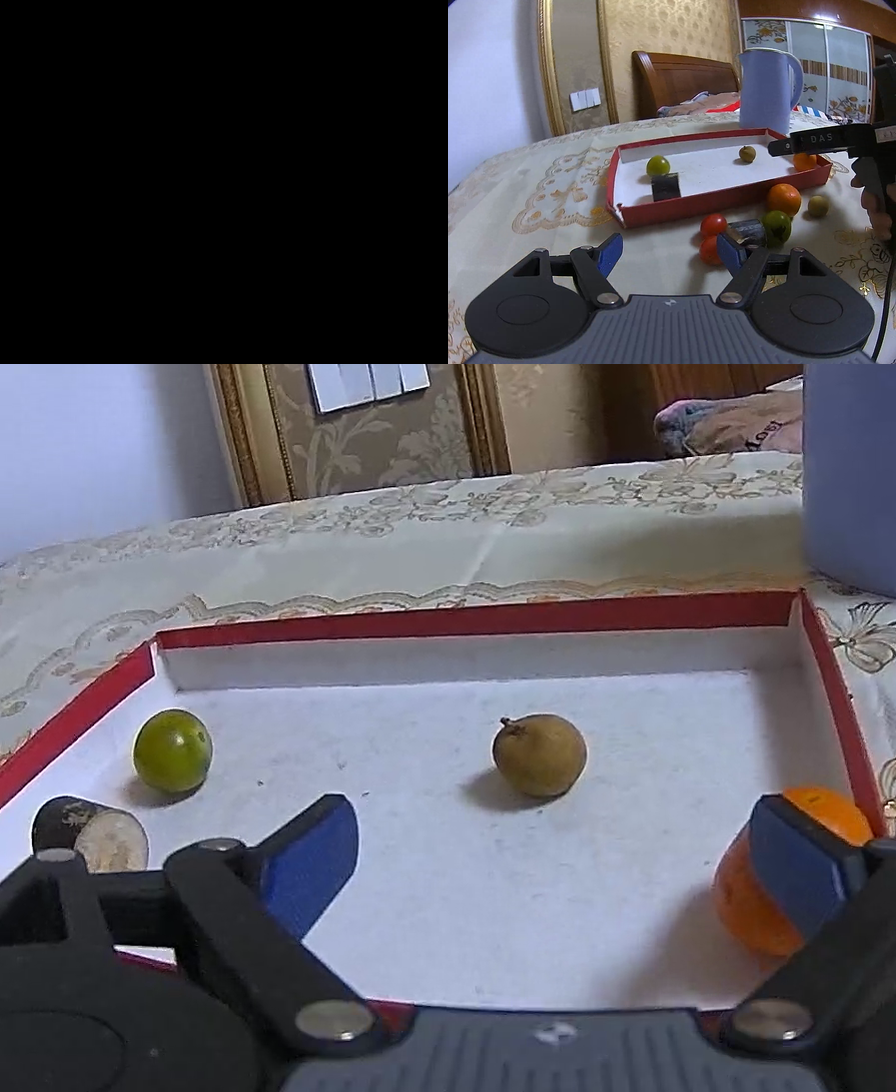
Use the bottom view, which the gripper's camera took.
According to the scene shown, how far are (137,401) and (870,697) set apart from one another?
3.387 feet

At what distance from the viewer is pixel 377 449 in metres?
1.039

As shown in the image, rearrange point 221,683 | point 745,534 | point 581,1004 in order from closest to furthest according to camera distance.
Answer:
point 581,1004, point 221,683, point 745,534

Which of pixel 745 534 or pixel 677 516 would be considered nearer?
pixel 745 534

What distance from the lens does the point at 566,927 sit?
20.5 centimetres

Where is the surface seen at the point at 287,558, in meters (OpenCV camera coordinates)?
(-0.125, -0.126, 0.554)

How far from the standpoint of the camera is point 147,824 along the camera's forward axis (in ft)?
0.954

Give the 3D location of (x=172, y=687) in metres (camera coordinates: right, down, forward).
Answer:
(-0.149, -0.018, 0.382)

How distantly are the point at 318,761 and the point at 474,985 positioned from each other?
0.136 metres

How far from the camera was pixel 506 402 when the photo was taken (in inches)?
44.42

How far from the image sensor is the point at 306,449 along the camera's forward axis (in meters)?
0.995

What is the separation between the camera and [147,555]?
2.191ft

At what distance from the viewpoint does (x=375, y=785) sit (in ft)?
0.927

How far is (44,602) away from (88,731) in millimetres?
364

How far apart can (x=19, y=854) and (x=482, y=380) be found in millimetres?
996

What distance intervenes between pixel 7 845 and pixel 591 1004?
24.7 cm

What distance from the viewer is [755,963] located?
0.177 metres

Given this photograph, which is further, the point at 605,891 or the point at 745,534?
the point at 745,534

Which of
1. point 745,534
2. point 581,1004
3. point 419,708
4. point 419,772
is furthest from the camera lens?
point 745,534

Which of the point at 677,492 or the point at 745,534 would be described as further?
the point at 677,492

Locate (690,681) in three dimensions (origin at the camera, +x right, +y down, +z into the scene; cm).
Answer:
(9.8, -1.8, 29.3)

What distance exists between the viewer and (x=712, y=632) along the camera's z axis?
0.287m

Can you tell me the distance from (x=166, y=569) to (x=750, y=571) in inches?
18.69
